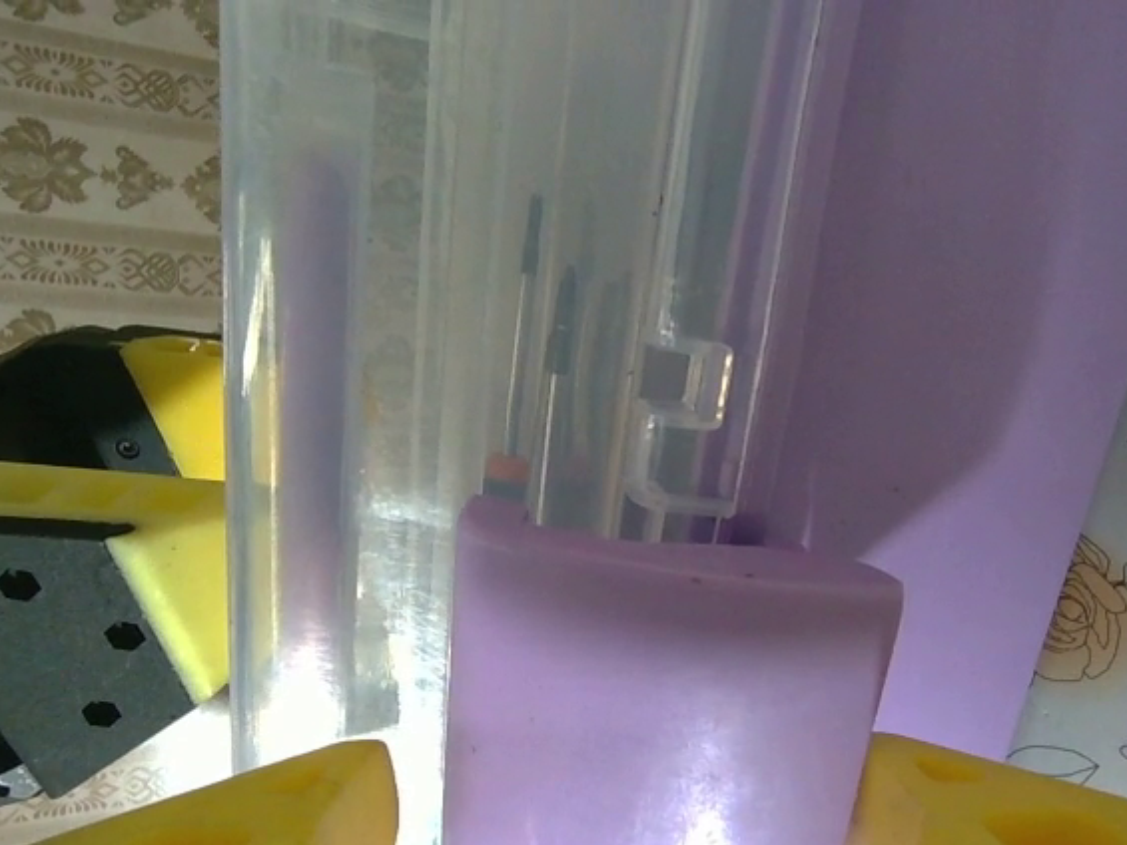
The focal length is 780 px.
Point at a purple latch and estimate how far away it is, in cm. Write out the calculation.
Location: (663, 698)
Opposite edges: (450, 696), (862, 769)
Size in the image = √((862 − 450)² + (769 − 696)²) = 418 px
True size ≈ 4.3 cm
Distance from the camera = focal length × true size ÷ size in the image = 780 × 4.3 ÷ 418 = 8.0 cm
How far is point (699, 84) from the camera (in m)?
0.081
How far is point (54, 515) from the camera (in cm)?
12.5
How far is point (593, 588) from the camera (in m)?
0.076
